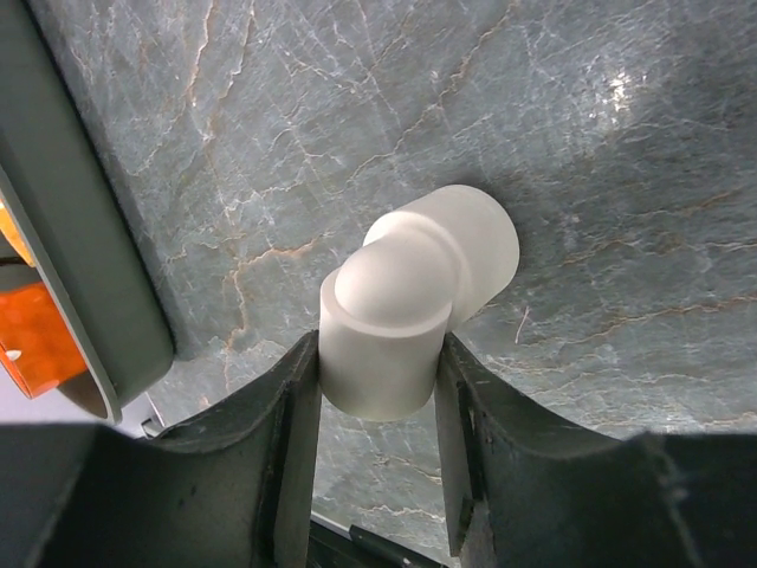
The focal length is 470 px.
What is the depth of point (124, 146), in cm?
27.7
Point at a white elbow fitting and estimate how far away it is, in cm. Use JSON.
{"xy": [440, 255], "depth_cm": 11.8}
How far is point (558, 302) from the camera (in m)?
0.139
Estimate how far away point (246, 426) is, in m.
0.078
